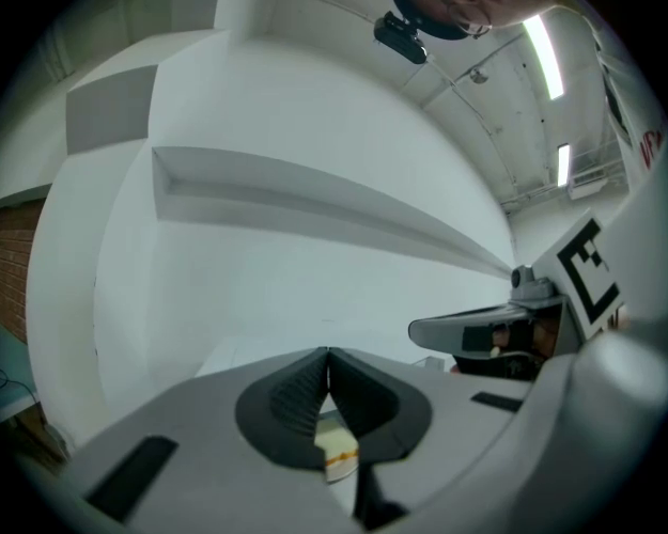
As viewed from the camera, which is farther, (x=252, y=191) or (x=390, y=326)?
(x=390, y=326)

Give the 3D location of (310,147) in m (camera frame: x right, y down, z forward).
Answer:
(-0.070, -0.364, 0.425)

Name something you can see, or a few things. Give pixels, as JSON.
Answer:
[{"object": "orange-rimmed plate", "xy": [338, 452]}]

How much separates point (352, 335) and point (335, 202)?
0.501m

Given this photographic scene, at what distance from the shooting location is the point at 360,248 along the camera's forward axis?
0.632 m

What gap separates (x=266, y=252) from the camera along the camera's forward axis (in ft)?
1.553

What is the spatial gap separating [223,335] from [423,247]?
3.191ft

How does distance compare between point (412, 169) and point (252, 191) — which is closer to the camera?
point (252, 191)

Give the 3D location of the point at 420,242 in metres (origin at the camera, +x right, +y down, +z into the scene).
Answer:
(0.474, -0.133, 0.821)

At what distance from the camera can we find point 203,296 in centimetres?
37.2

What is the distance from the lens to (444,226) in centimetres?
74.5

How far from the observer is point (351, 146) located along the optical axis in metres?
0.505

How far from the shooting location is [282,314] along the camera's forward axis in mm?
462

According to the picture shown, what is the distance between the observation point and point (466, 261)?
109.7 centimetres

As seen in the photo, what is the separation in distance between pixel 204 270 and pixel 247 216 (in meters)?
0.211

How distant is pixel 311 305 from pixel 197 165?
21.95 inches

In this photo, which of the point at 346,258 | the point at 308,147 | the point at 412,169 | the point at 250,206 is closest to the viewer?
the point at 308,147

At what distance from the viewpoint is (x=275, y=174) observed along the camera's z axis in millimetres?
430
